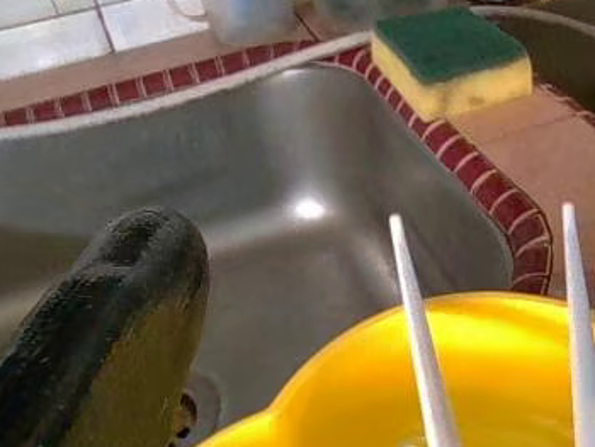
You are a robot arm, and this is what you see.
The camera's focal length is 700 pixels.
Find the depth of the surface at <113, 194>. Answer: The surface at <113, 194> sits about 52.7 centimeters away.
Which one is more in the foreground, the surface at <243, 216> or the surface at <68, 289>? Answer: The surface at <68, 289> is in front.
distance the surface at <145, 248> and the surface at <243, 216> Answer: Just about 47.1 centimeters.
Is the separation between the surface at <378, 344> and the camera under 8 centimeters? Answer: No.
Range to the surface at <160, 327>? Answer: Depth: 8.5 centimeters.
